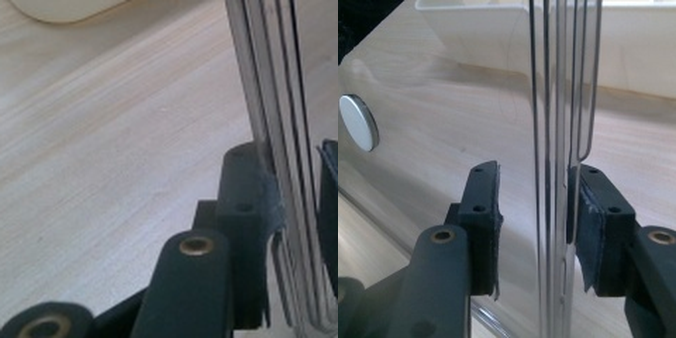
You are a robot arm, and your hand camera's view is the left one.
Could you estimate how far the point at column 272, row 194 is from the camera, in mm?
88
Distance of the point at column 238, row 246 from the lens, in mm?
79
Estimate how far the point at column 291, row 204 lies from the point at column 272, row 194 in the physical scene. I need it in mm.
5
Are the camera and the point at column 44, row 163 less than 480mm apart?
Yes
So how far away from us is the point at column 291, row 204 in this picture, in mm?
89
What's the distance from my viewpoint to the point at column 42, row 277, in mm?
173
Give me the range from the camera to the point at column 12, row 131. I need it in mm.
205
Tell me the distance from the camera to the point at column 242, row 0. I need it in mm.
72
